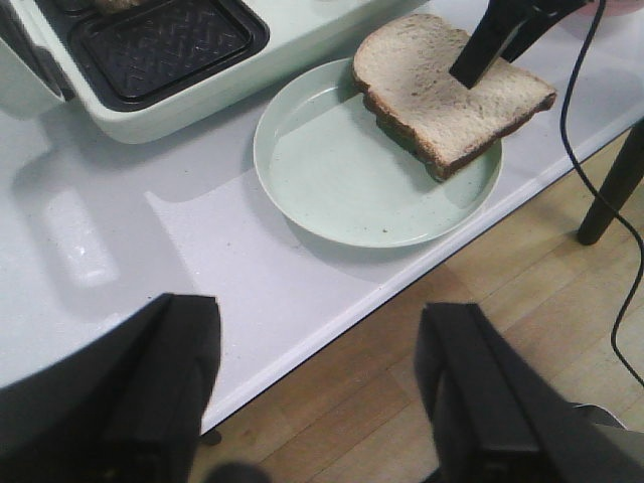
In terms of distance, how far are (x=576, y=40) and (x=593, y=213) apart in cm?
77.2

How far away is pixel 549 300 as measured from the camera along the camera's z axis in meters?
1.127

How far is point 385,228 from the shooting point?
34.6cm

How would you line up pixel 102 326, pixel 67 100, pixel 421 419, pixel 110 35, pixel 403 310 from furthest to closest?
1. pixel 403 310
2. pixel 421 419
3. pixel 110 35
4. pixel 67 100
5. pixel 102 326

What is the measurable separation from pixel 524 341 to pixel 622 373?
0.199 m

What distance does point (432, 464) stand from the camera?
0.965 meters

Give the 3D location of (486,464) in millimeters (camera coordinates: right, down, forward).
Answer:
(24, 36, 72)

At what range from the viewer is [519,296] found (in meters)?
1.134

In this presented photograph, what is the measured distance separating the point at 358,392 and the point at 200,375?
3.287 ft

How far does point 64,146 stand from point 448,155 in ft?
1.000

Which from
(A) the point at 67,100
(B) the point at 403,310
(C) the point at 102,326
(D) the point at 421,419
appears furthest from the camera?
(B) the point at 403,310

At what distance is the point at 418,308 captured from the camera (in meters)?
1.127

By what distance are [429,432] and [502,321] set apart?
29.5 cm

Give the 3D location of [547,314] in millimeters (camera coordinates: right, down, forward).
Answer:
(503, 213, 1110)

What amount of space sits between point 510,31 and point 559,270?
0.990m

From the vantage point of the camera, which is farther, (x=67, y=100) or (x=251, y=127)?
(x=251, y=127)

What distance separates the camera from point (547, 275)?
1.159 meters

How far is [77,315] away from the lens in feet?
1.077

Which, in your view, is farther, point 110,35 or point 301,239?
point 110,35

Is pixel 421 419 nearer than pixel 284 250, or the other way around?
pixel 284 250

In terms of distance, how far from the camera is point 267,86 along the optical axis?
0.405 m

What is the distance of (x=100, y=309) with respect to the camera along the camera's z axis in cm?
33.0

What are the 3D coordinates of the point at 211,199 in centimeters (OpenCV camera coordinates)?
(-8.4, -1.5, 37.2)
